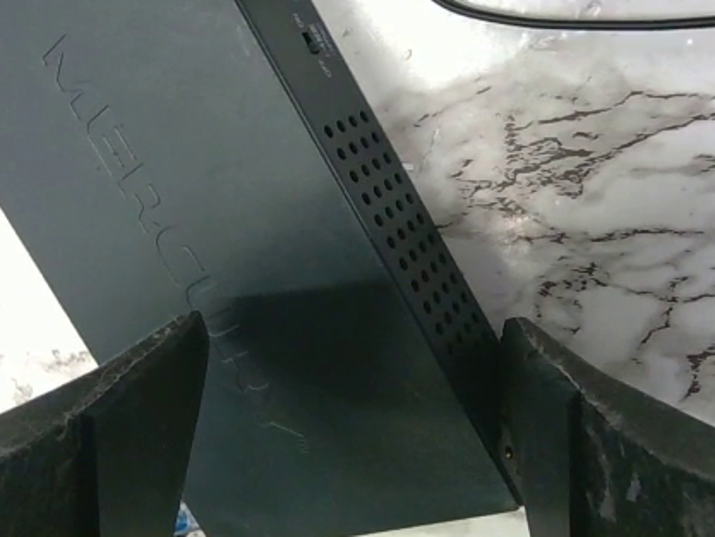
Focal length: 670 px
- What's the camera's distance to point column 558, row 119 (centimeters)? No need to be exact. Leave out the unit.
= 13
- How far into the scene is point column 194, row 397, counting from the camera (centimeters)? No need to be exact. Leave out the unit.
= 14
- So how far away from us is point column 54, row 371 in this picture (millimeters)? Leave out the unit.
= 245
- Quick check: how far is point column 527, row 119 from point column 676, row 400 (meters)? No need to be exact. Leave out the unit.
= 0.07
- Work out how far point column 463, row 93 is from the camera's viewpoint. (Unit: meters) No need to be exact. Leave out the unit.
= 0.14
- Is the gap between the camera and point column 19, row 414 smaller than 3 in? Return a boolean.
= False
